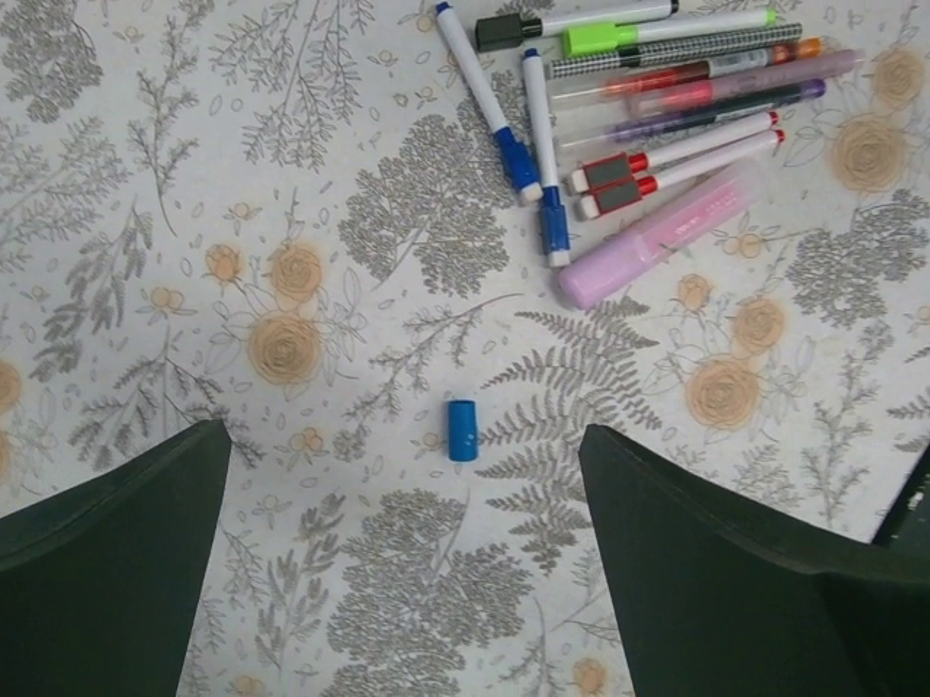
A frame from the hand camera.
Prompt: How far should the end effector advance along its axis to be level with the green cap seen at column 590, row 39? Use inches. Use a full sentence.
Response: Counting only the direction the gripper points, the green cap seen at column 590, row 39 is ahead of the jaw tips by 9.5 in.

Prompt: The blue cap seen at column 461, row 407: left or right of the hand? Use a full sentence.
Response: In the photo, the blue cap seen at column 461, row 407 is found to the right of the gripper.

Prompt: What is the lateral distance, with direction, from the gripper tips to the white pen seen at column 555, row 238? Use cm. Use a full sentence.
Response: With respect to the gripper tips, the lateral displacement of the white pen seen at column 555, row 238 is 7.3 cm to the right.

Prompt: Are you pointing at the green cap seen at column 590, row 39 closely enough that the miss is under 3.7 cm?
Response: no

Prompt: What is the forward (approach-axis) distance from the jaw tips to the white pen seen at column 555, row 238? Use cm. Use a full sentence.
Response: For the fingertips to be even with the white pen seen at column 555, row 238, the arm must advance 16.8 cm.

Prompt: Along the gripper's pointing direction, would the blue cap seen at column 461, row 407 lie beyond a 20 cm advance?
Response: no

